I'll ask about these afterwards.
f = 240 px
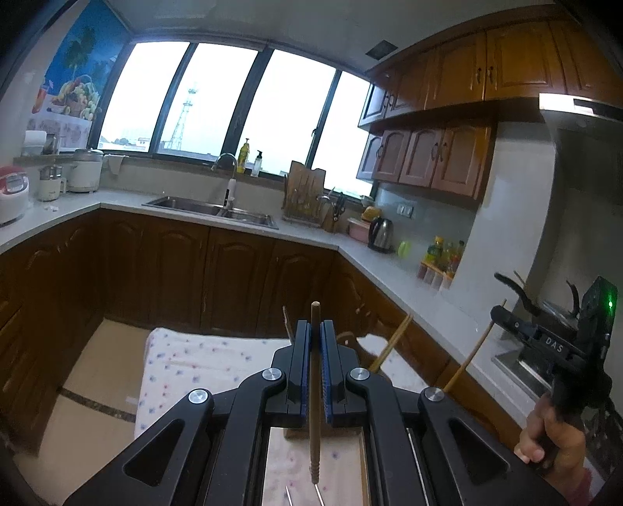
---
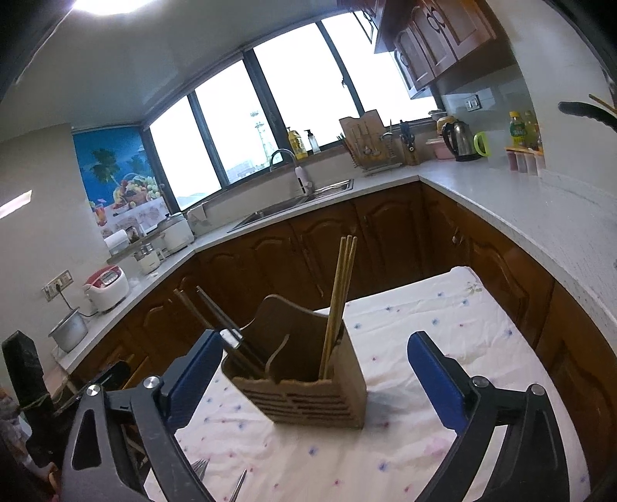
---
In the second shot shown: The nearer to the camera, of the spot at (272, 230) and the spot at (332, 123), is the spot at (272, 230).
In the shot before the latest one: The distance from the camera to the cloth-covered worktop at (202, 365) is 410 millimetres.
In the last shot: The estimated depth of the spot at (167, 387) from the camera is 67 millimetres.
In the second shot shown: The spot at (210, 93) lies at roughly 1591 millimetres from the camera.
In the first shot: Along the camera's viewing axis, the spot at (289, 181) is 1578 millimetres out.
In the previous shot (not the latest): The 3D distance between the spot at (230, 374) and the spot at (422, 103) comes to 1478 millimetres.
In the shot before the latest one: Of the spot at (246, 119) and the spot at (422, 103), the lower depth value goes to the spot at (422, 103).
